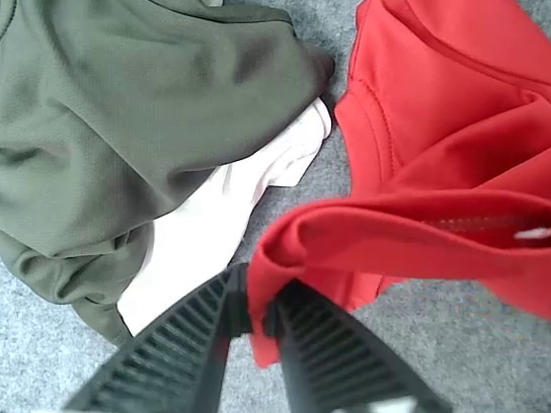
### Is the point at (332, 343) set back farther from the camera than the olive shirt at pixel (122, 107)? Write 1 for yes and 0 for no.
0

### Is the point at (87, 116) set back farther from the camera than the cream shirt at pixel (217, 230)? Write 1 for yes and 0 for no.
0

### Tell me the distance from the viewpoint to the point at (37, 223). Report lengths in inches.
8.8 in

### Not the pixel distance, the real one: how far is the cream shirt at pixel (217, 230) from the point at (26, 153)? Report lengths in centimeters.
10.2 cm

